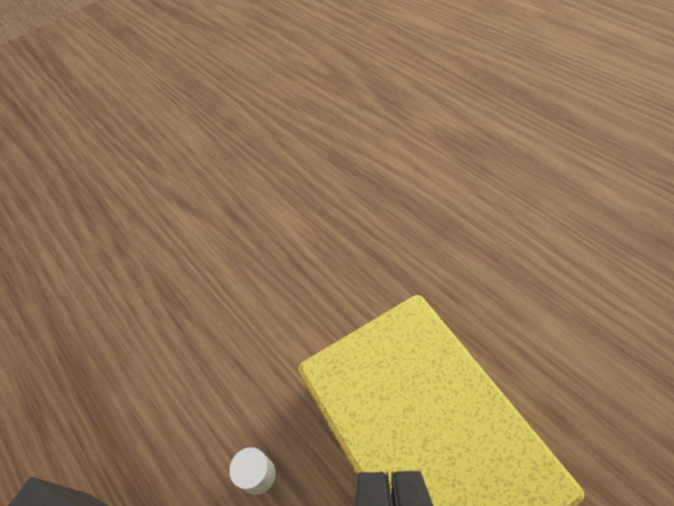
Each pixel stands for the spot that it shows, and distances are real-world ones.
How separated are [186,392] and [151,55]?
0.35 metres

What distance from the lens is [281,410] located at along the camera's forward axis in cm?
24.7

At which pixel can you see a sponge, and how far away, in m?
[439,428], 0.203 m

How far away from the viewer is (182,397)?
0.26m

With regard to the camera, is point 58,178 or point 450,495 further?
point 58,178

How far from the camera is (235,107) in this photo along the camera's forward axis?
0.40 meters

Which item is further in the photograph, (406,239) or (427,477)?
(406,239)

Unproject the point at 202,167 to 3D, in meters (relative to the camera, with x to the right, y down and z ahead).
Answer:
(-0.102, -0.065, 0.362)

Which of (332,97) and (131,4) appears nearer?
(332,97)

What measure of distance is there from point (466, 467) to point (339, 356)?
7.3 cm

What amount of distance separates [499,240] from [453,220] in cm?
3.2

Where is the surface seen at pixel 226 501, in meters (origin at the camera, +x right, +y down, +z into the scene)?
(-0.053, 0.119, 0.224)

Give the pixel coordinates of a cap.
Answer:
(252, 471)

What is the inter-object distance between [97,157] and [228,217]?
137 millimetres

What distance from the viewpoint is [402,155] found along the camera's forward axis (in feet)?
1.14

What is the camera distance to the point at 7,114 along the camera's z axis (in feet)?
1.41

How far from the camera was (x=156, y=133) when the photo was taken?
39.1 centimetres

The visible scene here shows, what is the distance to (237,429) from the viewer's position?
0.24 m

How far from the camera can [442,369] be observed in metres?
0.22
